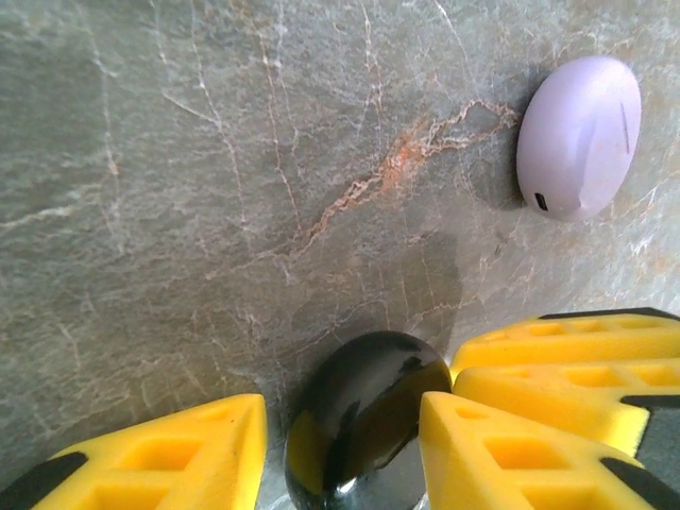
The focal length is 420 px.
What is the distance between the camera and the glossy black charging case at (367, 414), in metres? The glossy black charging case at (367, 414) sits about 0.086m away.
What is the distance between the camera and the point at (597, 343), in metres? The point at (597, 343) sits about 0.110m away.
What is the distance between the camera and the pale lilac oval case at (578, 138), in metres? The pale lilac oval case at (578, 138) sits about 0.114m away.
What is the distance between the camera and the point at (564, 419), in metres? The point at (564, 419) sits about 0.081m away.
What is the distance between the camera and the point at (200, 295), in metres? The point at (200, 295) sits about 0.077m away.
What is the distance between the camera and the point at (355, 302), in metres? The point at (355, 302) sits about 0.103m away.
